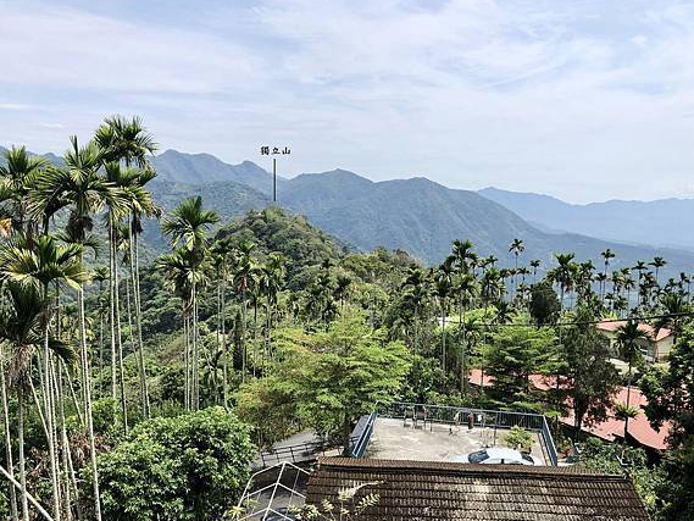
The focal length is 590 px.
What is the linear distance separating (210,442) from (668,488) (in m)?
14.2

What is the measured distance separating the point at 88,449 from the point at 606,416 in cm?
2755

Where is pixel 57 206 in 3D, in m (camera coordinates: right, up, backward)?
(-7.44, 1.38, -15.08)

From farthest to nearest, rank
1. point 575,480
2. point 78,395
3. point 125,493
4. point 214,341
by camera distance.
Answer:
point 214,341
point 78,395
point 125,493
point 575,480

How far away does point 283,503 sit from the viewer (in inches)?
876

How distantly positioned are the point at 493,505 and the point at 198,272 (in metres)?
15.3

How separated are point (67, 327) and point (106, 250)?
2197 centimetres

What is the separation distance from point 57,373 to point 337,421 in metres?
11.0

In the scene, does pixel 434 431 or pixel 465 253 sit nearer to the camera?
pixel 434 431

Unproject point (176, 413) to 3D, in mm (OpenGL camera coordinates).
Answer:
(-7724, -6901, -26498)

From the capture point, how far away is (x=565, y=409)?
110ft

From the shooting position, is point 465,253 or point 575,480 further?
point 465,253

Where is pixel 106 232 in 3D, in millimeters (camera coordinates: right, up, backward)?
(-7857, 915, -19148)

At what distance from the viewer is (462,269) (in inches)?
1750

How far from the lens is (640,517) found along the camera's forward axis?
1174 centimetres

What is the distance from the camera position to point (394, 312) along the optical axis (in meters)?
50.0

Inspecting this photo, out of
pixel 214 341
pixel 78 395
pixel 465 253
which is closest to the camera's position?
pixel 78 395

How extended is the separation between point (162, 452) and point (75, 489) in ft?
8.10

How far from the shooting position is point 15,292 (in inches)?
466

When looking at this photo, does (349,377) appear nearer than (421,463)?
No

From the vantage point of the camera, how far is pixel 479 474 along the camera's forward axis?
1284 cm

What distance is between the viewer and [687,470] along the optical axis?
58.8 feet

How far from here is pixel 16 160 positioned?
1576 centimetres
